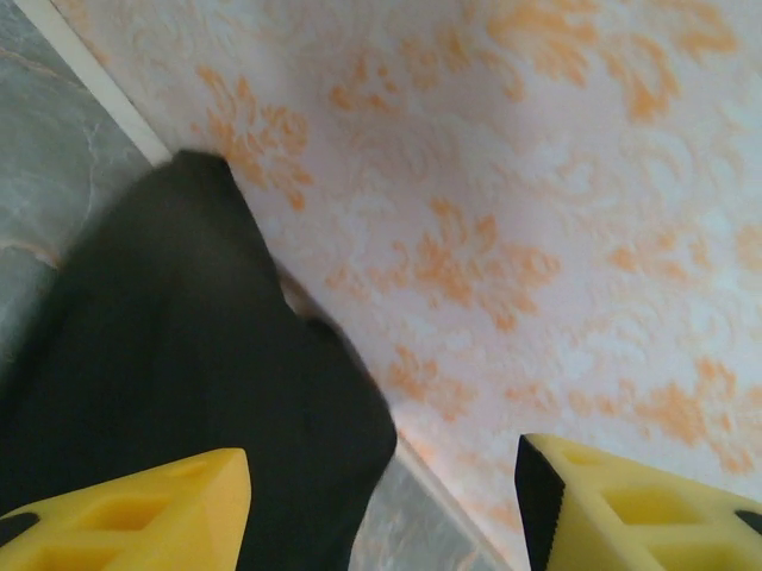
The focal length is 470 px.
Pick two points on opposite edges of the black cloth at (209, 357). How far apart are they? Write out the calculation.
Actual size ≈ 16.3 cm
Opposite edges: (35, 317), (383, 398)
Apparent size = √((383 - 35)² + (398 - 317)²) = 357 px
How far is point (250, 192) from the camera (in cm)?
19.2
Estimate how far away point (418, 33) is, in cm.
11.2
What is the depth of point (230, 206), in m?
0.190
